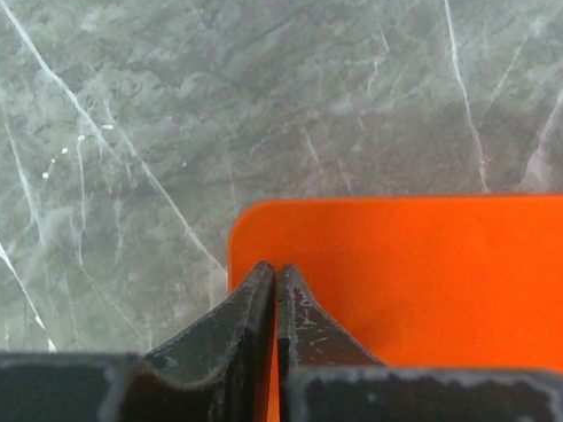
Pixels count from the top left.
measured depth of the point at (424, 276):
158 millimetres
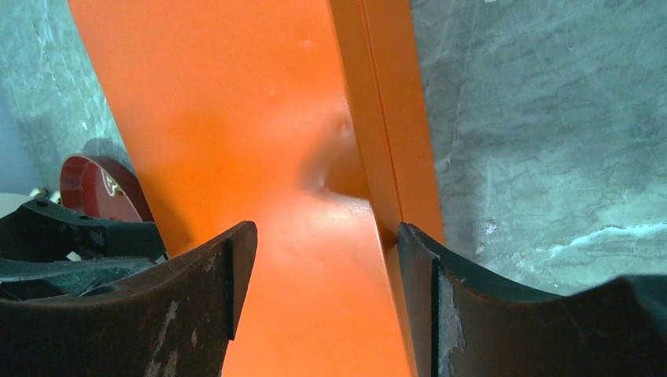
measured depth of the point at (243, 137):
172 millimetres
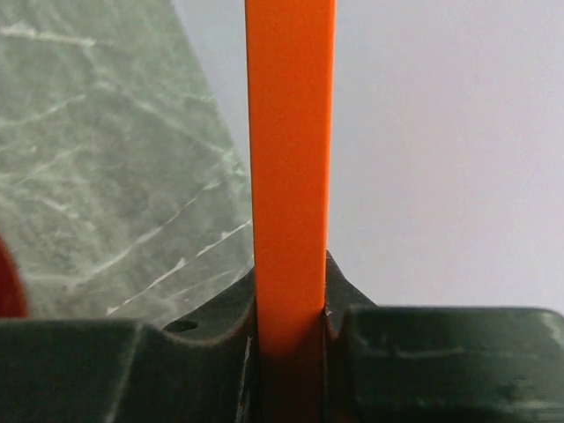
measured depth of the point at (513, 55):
350 millimetres
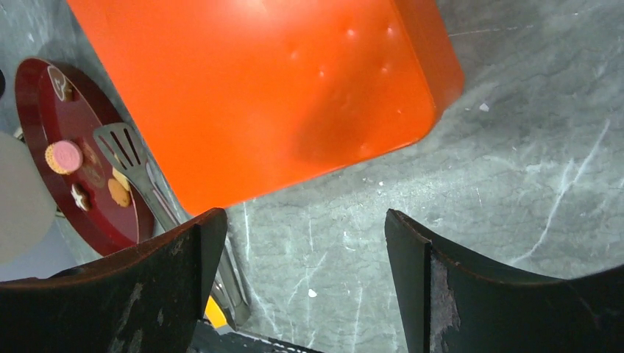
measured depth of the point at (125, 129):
365 millimetres
